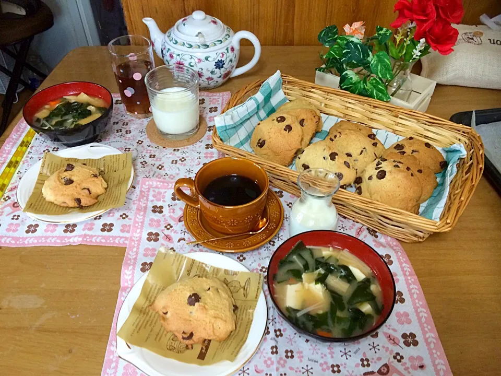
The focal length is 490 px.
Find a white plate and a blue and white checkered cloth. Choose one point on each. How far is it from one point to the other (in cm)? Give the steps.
White plate: at (64, 153), depth ≈ 75.5 cm
Blue and white checkered cloth: at (274, 97), depth ≈ 83.3 cm
Gap in the image plane ≈ 34.3 cm
Depth gap = 83.3 − 75.5 = 7.8 cm
Total distance = √(gap in the image plane² + depth gap²) = √(34.3² + 7.8²) = 35.2 cm
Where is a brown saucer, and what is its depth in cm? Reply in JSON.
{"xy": [240, 241], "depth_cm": 65.3}
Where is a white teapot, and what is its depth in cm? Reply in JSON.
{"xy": [203, 47], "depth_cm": 85.5}
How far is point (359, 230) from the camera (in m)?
0.69
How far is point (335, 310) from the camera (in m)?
0.56
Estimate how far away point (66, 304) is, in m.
0.61
